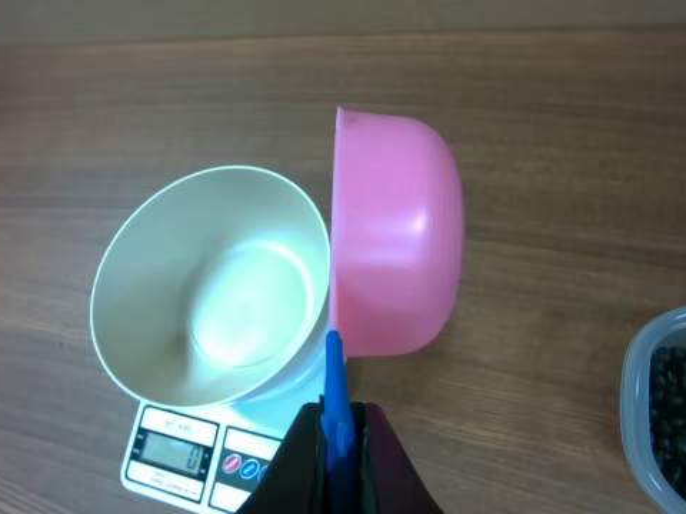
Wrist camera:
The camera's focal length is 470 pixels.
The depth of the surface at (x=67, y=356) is 42 cm.
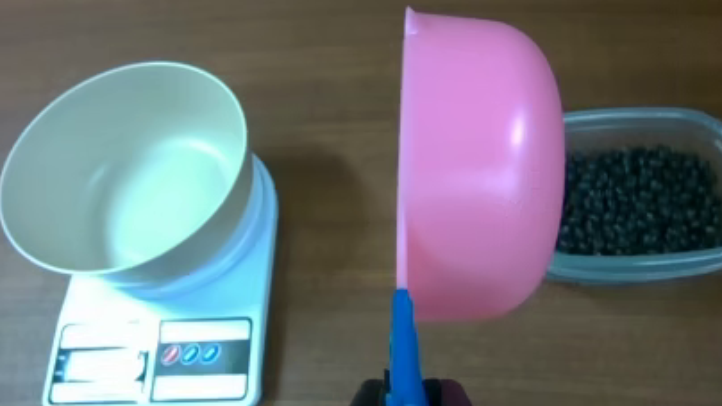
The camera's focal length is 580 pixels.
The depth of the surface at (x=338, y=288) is 44 cm.
